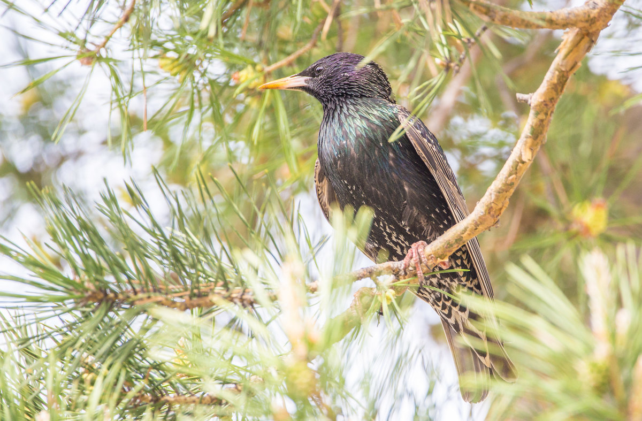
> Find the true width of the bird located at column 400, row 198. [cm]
6.8 centimeters
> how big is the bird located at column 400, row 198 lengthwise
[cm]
18.8 centimeters
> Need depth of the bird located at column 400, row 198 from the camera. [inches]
15.9 inches
